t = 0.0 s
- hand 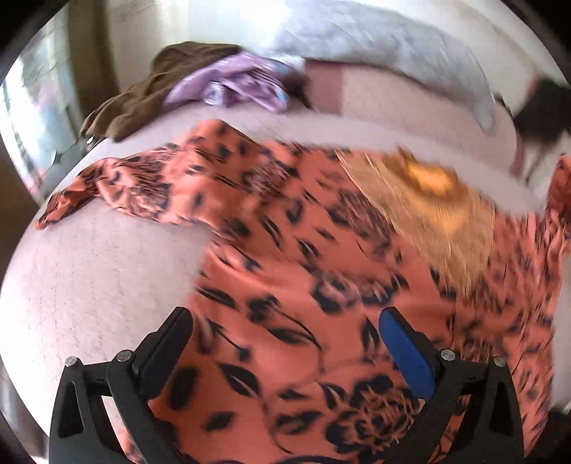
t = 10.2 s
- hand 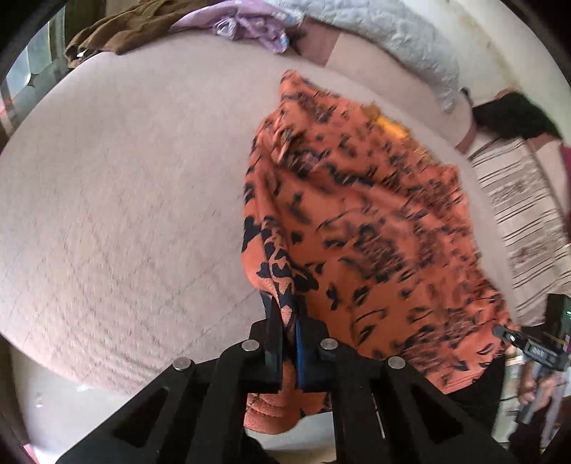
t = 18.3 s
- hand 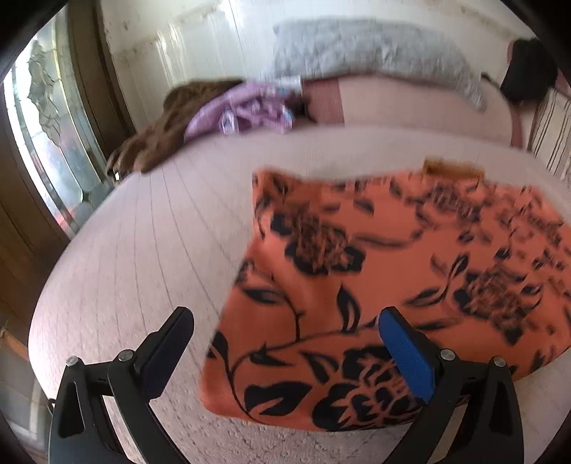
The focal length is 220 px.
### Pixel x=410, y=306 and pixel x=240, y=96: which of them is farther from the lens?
pixel x=240, y=96

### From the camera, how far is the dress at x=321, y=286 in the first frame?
154 mm

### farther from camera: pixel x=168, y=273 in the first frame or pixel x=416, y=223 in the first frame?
pixel x=416, y=223 in the first frame

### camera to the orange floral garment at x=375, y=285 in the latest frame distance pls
145 mm

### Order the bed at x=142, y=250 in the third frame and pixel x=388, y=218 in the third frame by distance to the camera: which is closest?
pixel x=388, y=218 in the third frame

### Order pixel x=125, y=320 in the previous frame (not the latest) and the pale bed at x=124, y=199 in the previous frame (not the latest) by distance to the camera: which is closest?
pixel x=125, y=320 in the previous frame (not the latest)

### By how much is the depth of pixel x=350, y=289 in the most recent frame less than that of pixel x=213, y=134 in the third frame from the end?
95 mm

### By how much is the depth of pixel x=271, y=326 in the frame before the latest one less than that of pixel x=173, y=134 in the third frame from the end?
259 mm

